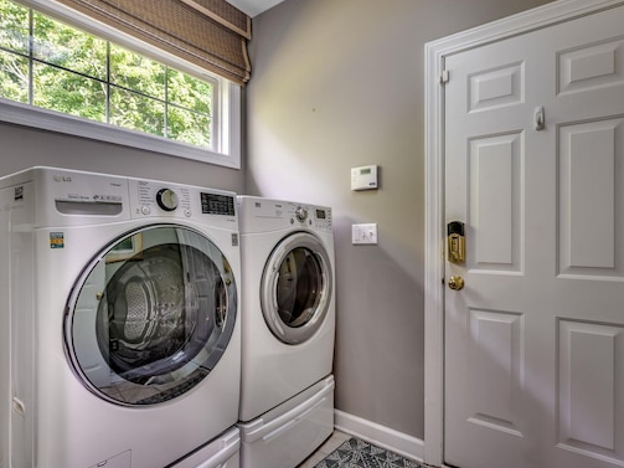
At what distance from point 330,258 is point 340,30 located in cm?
130

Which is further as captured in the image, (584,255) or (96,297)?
(584,255)

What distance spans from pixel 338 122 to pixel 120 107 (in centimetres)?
119

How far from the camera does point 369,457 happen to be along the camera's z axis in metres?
1.70

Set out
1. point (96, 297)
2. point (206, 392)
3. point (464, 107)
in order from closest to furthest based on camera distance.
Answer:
point (96, 297)
point (206, 392)
point (464, 107)

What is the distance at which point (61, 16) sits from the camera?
168 cm

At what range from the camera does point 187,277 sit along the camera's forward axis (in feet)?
4.03

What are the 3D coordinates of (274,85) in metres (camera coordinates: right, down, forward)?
(-0.24, -0.98, 2.28)

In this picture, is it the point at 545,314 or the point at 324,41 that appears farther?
the point at 324,41

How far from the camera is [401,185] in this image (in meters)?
1.74

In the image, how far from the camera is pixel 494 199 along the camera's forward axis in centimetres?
149

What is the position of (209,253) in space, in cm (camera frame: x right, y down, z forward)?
(-37, 7, 128)

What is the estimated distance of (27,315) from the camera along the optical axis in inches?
37.3

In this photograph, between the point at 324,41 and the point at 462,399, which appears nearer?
the point at 462,399

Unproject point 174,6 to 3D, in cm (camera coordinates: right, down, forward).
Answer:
(-78, -129, 198)

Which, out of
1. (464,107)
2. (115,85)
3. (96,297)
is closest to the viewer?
(96,297)

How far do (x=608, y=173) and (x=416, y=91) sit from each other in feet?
2.87

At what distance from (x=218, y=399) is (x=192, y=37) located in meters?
1.96

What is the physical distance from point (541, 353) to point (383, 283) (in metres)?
0.73

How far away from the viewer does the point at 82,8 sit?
1.64 metres

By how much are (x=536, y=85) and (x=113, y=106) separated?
2039 millimetres

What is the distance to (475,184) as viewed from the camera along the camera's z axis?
1538mm

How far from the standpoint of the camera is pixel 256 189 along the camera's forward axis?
2394 mm
